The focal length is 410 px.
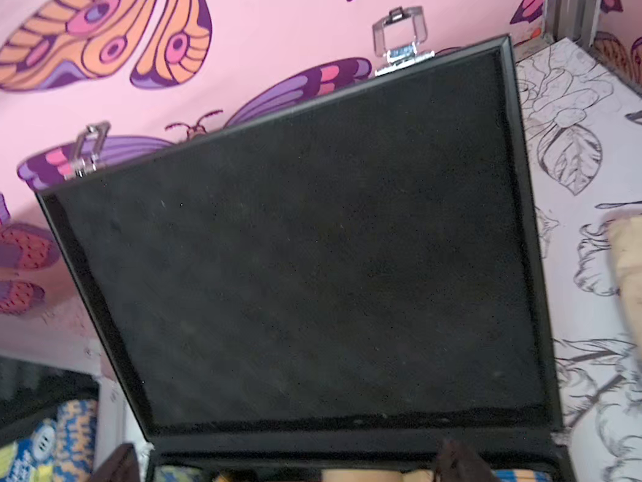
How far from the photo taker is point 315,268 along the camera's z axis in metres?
0.258

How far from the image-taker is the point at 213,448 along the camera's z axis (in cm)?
31.2

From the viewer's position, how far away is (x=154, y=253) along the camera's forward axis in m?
0.282

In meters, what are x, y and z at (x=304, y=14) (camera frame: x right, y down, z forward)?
(-0.016, -0.193, 0.373)

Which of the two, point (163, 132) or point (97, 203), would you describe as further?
point (163, 132)

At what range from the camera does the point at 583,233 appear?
0.329m

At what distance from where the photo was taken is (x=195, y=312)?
0.292 metres

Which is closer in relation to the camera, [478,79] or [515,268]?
[478,79]

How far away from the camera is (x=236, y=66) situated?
392 mm

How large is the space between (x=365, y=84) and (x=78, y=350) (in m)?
0.339

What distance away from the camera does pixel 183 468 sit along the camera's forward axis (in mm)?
308

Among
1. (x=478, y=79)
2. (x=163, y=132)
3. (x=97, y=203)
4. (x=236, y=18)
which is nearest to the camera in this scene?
(x=478, y=79)

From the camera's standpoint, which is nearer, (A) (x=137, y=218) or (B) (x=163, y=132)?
(A) (x=137, y=218)

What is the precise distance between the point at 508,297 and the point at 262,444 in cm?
19.1

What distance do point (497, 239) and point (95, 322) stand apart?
28.0cm

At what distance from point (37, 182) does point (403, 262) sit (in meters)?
0.402

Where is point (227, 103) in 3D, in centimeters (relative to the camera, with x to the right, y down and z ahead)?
(-9.8, -13.3, 41.7)

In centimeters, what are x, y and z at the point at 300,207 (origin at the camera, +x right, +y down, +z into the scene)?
(-1.3, -1.9, 24.6)

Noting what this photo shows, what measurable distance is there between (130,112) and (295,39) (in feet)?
0.575

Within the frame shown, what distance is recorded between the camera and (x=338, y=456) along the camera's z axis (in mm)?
286

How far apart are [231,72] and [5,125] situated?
0.221 meters

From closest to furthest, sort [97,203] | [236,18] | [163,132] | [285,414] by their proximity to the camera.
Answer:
[97,203]
[285,414]
[236,18]
[163,132]

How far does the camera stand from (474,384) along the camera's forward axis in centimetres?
26.5
